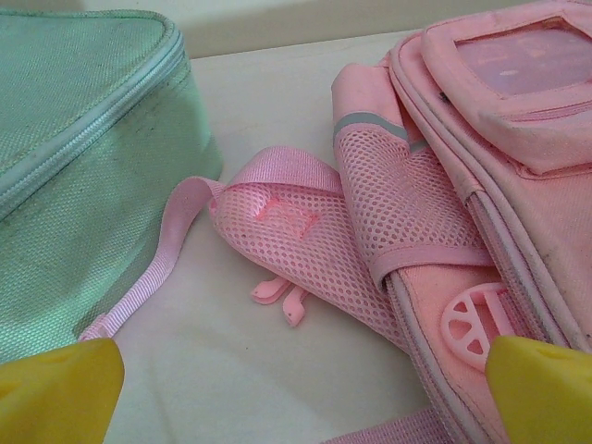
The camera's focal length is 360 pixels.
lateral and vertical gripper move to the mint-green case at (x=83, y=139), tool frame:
8.7 cm left, 3.8 cm up.
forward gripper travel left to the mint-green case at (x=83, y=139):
7.3 cm.
